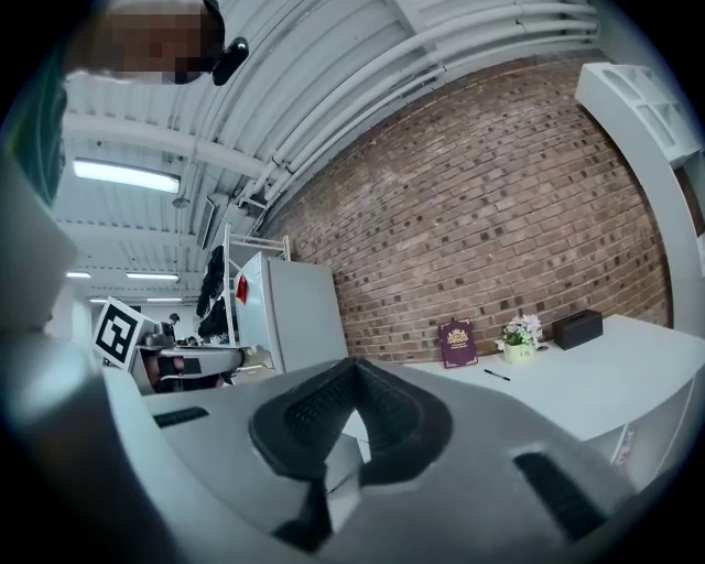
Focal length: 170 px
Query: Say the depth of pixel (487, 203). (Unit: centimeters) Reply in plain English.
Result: Measured from the camera, pixel (487, 203) is 69.1 cm away.
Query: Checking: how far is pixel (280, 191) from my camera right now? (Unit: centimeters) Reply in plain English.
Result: The estimated depth of pixel (280, 191) from the camera is 159.3 cm.
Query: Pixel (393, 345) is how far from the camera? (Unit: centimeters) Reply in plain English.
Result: The distance between the lens and pixel (393, 345) is 98.2 cm.
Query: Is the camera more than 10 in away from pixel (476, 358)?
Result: Yes.
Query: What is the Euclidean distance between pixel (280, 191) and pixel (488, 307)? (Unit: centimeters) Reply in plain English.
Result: The straight-line distance between pixel (280, 191) and pixel (488, 307) is 203.5 cm.
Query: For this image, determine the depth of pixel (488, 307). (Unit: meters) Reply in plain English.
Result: The distance between the lens and pixel (488, 307) is 0.688 m.
